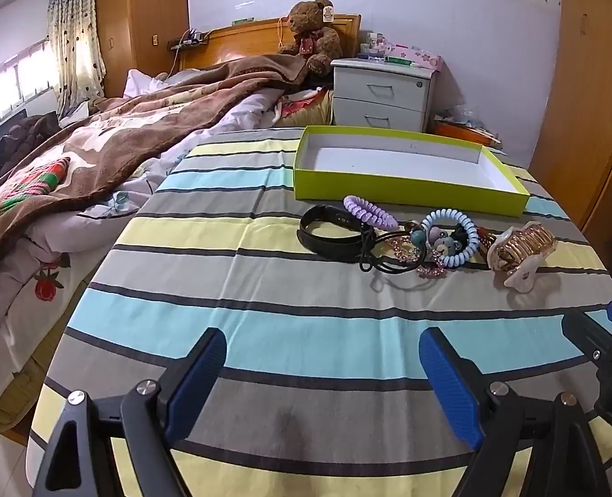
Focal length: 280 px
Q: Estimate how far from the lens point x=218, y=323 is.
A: 18 centimeters.
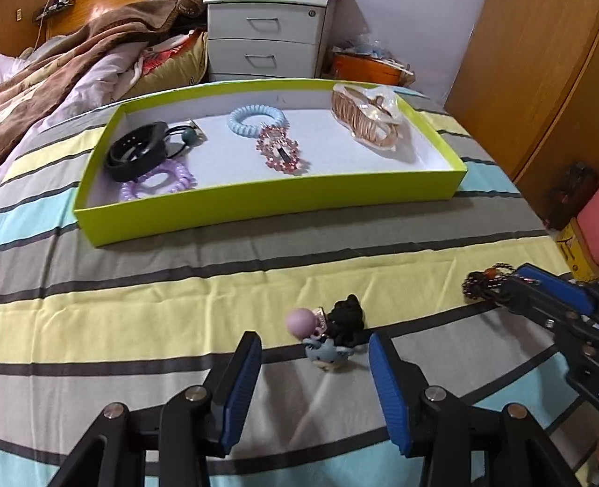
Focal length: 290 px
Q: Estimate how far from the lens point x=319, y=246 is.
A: 18 centimeters.
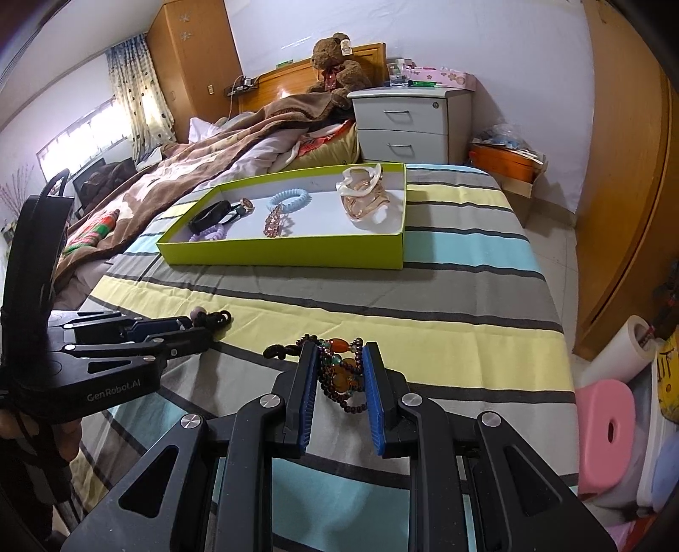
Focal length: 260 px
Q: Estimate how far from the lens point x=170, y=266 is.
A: 28 centimeters.
